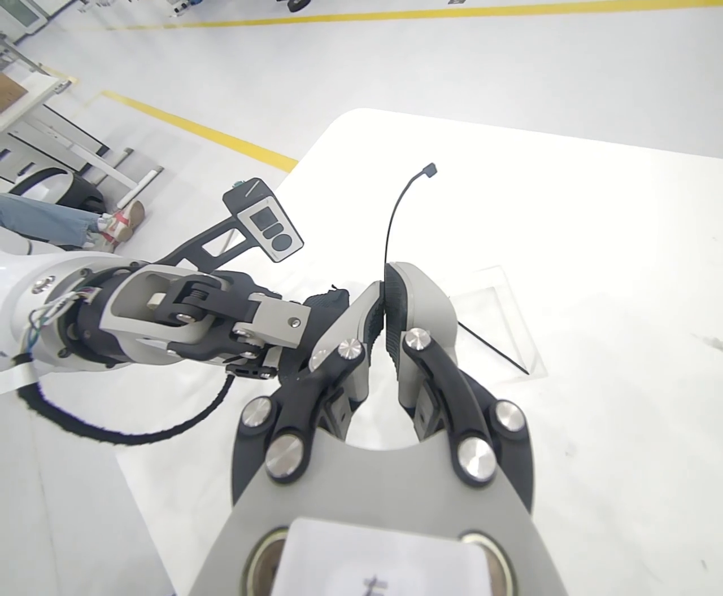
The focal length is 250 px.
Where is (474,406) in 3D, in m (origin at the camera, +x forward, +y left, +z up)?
(0.068, -0.025, -0.035)

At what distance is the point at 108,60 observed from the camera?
3.581m

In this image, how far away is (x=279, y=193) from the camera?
412 millimetres

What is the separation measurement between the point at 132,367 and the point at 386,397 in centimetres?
36.6

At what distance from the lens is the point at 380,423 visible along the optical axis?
0.231 m

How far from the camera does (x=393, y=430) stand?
0.226m

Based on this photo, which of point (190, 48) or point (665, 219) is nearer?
point (665, 219)

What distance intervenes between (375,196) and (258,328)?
271 millimetres

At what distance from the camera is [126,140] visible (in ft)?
8.107

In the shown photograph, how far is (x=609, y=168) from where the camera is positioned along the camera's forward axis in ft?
0.878

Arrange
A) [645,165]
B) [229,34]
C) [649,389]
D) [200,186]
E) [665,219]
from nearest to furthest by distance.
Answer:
[649,389], [665,219], [645,165], [200,186], [229,34]

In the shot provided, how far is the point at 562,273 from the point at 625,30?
6.164 feet

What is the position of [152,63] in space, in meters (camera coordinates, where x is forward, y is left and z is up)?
(3.233, 2.974, 2.780)

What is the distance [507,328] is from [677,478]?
137 mm

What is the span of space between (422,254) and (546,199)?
147 mm

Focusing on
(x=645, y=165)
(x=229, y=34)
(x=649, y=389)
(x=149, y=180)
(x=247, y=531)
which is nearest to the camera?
(x=247, y=531)

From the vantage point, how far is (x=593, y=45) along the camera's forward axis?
1248 millimetres

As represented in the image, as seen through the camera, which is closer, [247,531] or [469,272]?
[247,531]

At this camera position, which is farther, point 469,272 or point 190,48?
point 190,48

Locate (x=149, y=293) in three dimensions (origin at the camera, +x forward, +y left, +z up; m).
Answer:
(0.138, 0.128, -0.008)

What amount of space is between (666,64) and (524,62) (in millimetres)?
588

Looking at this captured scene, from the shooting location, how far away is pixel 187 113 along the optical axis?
2.329 metres

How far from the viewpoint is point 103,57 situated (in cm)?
359.1
